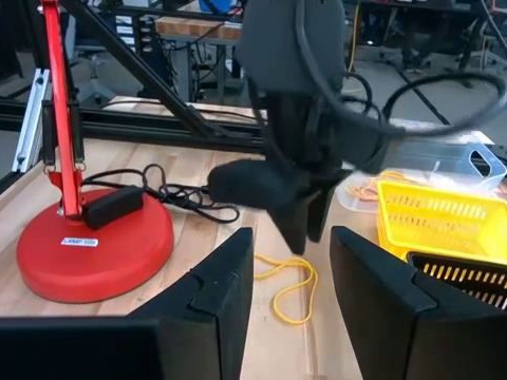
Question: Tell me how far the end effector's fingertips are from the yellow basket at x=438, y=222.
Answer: 0.364m, roughly.

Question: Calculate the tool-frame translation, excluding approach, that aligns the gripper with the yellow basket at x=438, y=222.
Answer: The gripper should go 0.198m right and 0.130m down.

